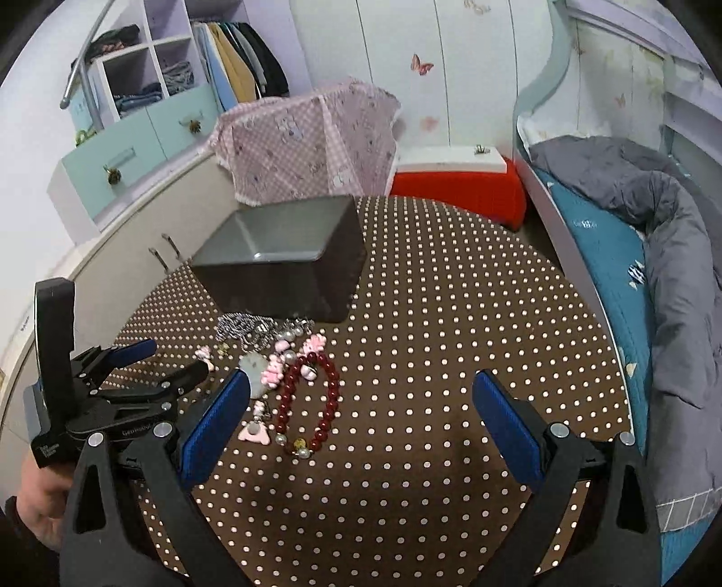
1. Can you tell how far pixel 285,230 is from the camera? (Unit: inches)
about 8.6 in
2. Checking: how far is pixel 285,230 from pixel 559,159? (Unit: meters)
about 1.221 m
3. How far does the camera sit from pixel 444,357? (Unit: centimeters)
about 18.8 cm
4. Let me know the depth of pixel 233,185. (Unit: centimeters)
about 98.5 cm
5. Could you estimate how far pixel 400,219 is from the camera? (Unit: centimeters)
about 31.5 cm
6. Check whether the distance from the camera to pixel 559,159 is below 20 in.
no
